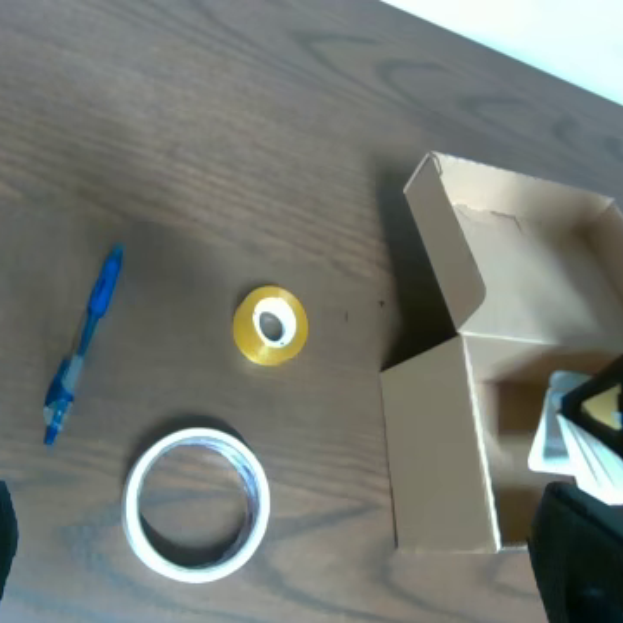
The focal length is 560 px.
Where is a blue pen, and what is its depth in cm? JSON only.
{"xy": [59, 395], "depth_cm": 35.0}
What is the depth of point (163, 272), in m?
0.413
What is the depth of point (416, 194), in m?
0.429
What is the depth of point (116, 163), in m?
0.429
